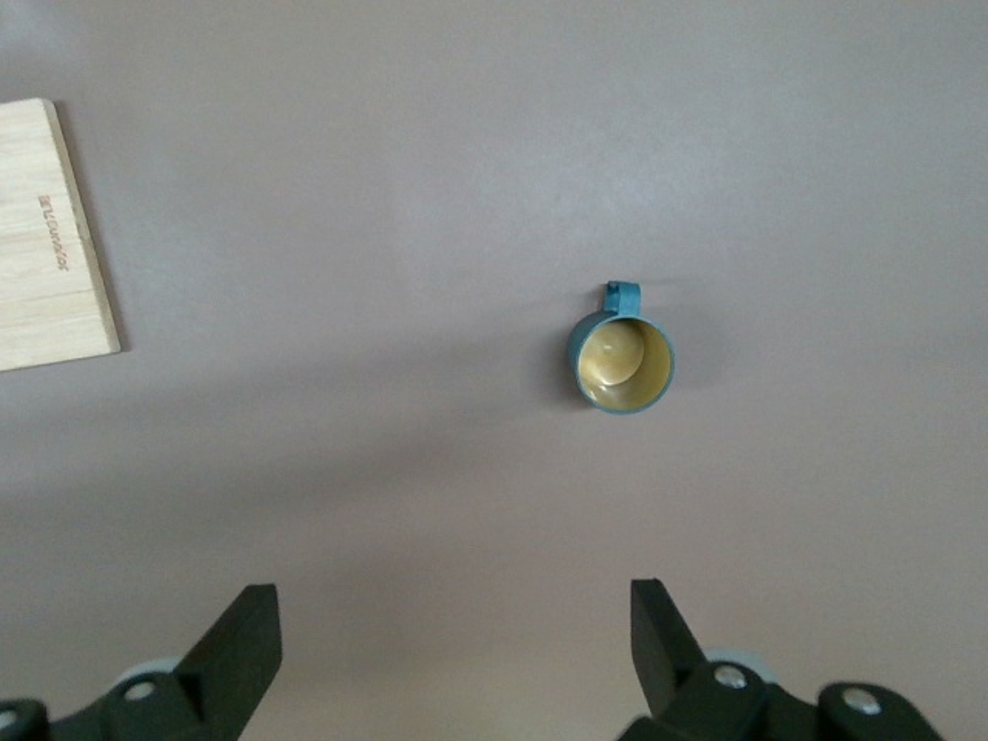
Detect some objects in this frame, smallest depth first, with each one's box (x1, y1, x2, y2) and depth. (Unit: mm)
1. wooden board: [0, 99, 119, 370], 568 mm
2. blue mug: [568, 281, 675, 414], 581 mm

